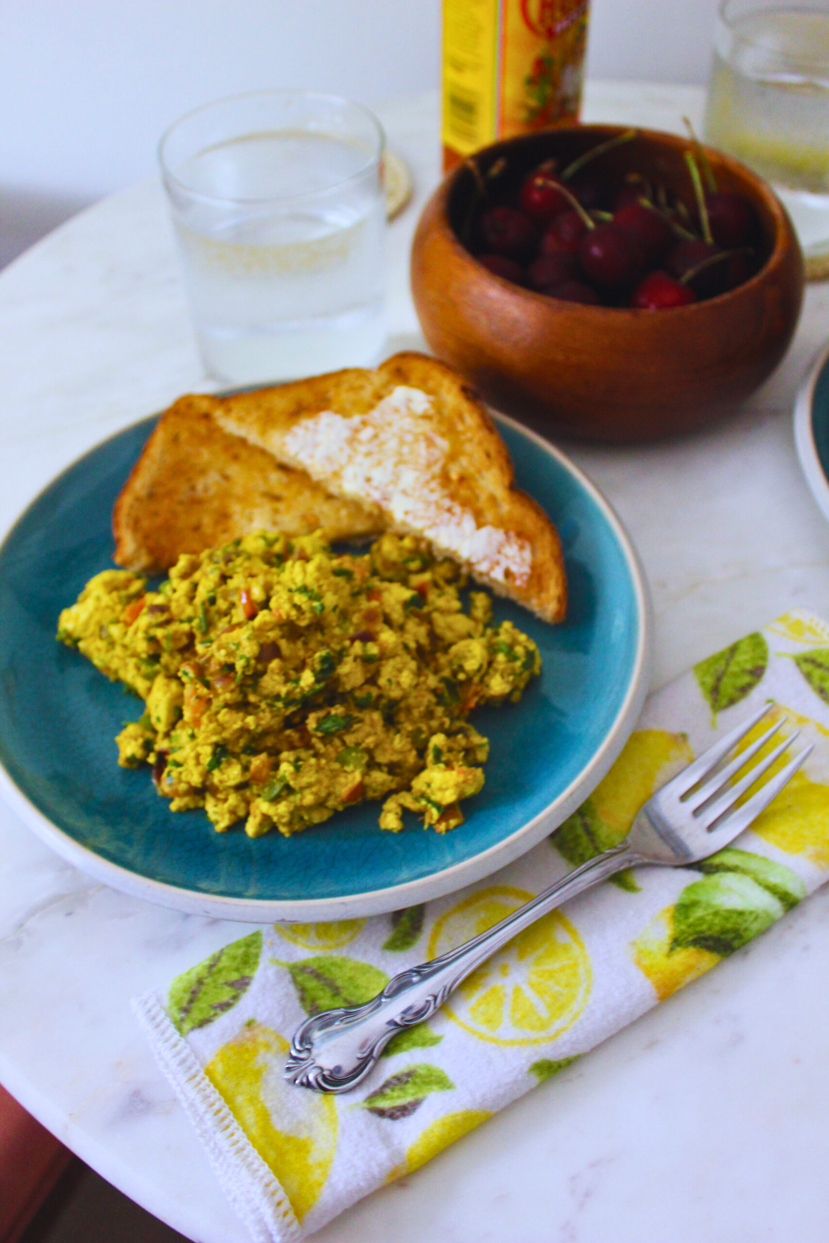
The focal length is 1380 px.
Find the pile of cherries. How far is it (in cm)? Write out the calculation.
Pixel: (613, 233)
Endpoints: (466, 220), (759, 247)
Apparent size = √((759 − 466)² + (247 − 220)²) = 294 px
Physical size ≈ 10.6 cm
Distance from the camera = focal length × physical size / apparent size = 1380 × 10.6 / 294 = 49.8 cm
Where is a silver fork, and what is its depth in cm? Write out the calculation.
Pixel: (650, 842)
Endpoints: (285, 1077), (796, 737)
Apparent size = √((796 − 285)² + (1077 − 737)²) = 614 px
Physical size ≈ 16.7 cm
Distance from the camera = focal length × physical size / apparent size = 1380 × 16.7 / 614 = 37.5 cm
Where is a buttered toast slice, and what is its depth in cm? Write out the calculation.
Pixel: (414, 465)
Endpoints: (240, 393), (563, 562)
Apparent size = √((563 − 240)² + (562 − 393)²) = 365 px
Physical size ≈ 12.6 cm
Distance from the camera = focal length × physical size / apparent size = 1380 × 12.6 / 365 = 47.6 cm
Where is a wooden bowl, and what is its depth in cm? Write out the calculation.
Pixel: (605, 342)
Endpoints: (412, 286), (792, 331)
Apparent size = √((792 − 412)² + (331 − 286)²) = 383 px
Physical size ≈ 13.4 cm
Distance from the camera = focal length × physical size / apparent size = 1380 × 13.4 / 383 = 48.3 cm
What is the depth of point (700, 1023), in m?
0.375
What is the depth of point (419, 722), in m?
0.408
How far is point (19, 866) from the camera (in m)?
0.408
